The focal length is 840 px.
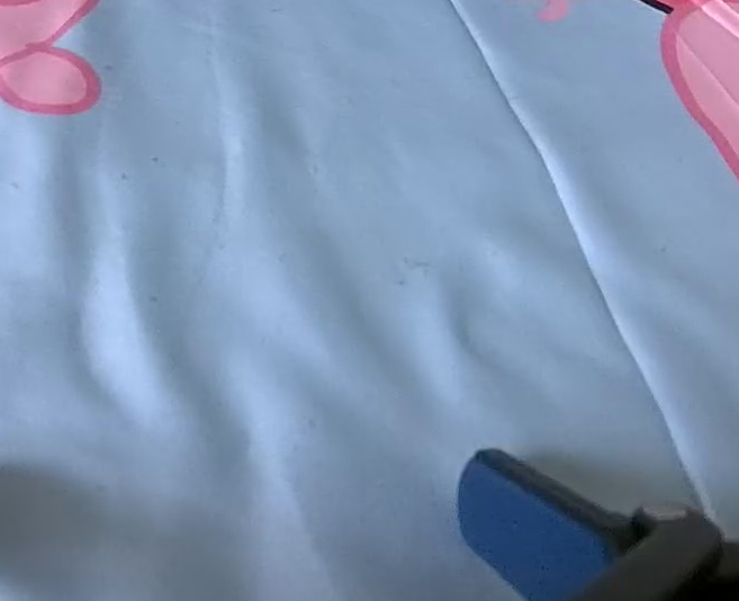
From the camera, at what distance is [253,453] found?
0.150 meters

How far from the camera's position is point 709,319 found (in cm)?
18.7

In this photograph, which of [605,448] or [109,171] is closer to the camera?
[605,448]

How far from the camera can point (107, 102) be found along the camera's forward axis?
8.23 inches

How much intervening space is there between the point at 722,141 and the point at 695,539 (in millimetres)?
176

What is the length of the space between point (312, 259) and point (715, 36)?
0.188 m

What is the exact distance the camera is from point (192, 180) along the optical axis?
19.3cm

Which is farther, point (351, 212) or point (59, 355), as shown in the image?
point (351, 212)

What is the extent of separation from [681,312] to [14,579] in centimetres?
15.1

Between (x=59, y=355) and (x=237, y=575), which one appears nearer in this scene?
(x=237, y=575)

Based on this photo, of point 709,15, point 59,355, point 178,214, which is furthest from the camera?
point 709,15

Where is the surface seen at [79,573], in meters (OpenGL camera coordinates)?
(-0.047, -0.047, -0.130)

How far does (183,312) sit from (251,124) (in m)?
0.063

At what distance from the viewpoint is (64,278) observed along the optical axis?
0.170m

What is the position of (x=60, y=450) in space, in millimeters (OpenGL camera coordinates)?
(-56, -28, -144)

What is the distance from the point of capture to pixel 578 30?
0.263 meters

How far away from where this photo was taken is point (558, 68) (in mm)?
245

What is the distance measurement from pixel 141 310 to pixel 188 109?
0.068 meters

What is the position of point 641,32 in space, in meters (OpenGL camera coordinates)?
(0.097, 0.090, -0.269)

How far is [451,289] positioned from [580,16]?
5.51 inches

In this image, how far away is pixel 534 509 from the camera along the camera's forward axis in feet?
0.389

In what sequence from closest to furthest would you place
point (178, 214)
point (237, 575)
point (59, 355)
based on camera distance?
point (237, 575)
point (59, 355)
point (178, 214)

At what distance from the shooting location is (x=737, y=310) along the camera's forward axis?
0.190m
